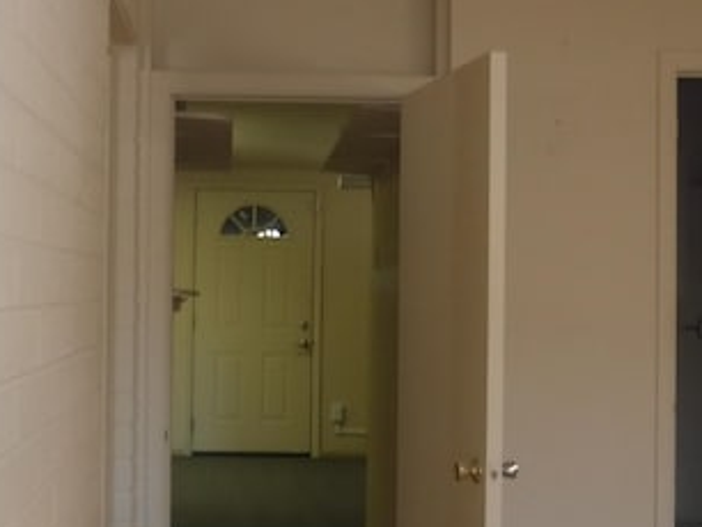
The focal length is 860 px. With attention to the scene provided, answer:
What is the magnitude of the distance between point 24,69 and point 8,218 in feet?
0.76

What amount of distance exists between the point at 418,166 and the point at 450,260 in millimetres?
367

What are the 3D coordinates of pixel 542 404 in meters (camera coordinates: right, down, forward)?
(0.61, 0.45, 2.81)

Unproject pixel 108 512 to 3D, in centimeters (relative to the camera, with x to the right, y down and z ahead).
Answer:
(-76, 78, 264)

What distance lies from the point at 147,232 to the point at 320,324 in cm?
427

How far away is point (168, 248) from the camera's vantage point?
108 inches

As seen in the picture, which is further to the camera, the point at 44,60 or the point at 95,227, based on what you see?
the point at 95,227

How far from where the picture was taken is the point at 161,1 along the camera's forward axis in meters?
2.80

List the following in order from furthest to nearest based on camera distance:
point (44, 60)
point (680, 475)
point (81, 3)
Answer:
point (680, 475), point (81, 3), point (44, 60)

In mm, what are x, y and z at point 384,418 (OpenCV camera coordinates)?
(149, 731, 4065)

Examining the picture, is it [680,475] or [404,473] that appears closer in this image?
[404,473]

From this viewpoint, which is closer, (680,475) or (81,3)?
(81,3)

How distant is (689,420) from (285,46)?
3.11 m

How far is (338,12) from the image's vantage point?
286cm

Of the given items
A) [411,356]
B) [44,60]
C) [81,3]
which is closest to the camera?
[44,60]

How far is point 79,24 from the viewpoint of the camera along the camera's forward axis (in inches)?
63.7

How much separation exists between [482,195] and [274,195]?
15.8 ft

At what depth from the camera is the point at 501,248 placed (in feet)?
7.27

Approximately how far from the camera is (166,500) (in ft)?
8.88

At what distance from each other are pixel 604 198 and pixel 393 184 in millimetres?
1301

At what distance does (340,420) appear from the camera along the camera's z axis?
693cm

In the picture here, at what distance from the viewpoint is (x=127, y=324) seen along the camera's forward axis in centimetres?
268

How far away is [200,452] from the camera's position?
270 inches
